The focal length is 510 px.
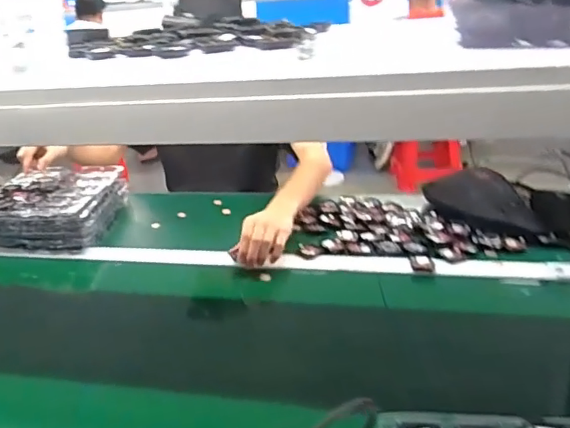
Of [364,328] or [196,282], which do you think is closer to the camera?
[364,328]

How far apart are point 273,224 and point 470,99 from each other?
1.398ft

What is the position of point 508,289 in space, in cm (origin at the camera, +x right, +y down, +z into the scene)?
(33.2, 10.6, 93.2)

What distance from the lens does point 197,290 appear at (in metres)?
1.029

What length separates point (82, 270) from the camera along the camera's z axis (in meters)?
1.028

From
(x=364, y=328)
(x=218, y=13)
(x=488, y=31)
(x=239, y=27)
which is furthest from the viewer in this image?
(x=218, y=13)

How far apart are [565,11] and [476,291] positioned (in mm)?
575

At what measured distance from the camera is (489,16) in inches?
19.17

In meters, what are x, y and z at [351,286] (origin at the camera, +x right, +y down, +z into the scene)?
(0.098, 0.113, 0.942)

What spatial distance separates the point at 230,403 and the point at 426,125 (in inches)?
26.71

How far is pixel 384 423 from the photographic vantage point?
1.748 ft

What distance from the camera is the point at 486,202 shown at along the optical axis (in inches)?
43.20

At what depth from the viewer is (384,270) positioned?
0.963 meters

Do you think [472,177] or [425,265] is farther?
[472,177]

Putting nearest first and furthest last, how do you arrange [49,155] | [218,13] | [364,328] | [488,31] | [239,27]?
1. [488,31]
2. [239,27]
3. [364,328]
4. [49,155]
5. [218,13]

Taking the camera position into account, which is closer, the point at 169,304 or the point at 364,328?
the point at 364,328

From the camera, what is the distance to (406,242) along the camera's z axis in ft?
3.401

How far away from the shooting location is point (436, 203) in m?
1.162

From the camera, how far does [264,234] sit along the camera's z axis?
3.053 feet

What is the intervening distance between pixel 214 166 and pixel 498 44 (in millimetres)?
1080

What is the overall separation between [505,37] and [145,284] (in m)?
0.785

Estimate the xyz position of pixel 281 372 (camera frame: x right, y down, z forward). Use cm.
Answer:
(-2.0, 26.0, 93.4)

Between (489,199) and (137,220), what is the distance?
0.716m
